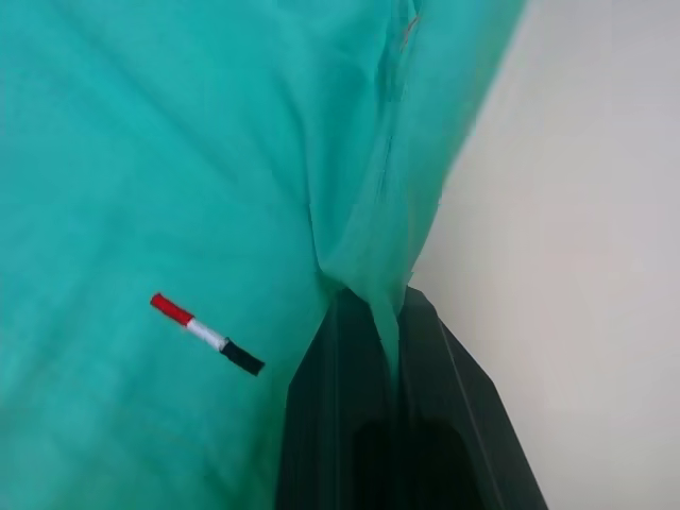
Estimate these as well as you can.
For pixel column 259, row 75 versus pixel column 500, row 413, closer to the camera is pixel column 500, row 413.
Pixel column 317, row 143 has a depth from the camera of ten centimetres.
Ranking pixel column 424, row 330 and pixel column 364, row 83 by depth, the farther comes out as pixel column 364, row 83.
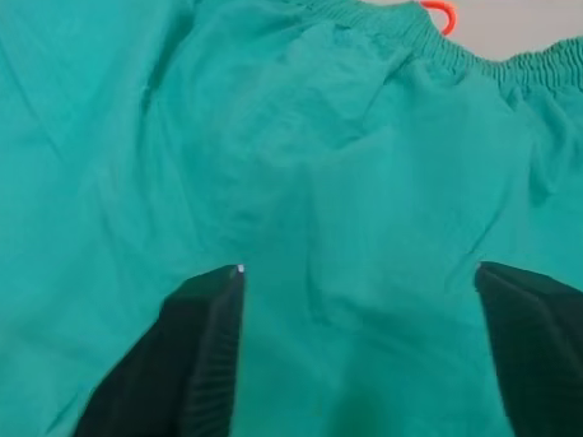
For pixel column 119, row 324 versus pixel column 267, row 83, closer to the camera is pixel column 119, row 324.
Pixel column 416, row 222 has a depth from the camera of nineteen centimetres.
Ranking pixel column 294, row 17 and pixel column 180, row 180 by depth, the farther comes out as pixel column 294, row 17.
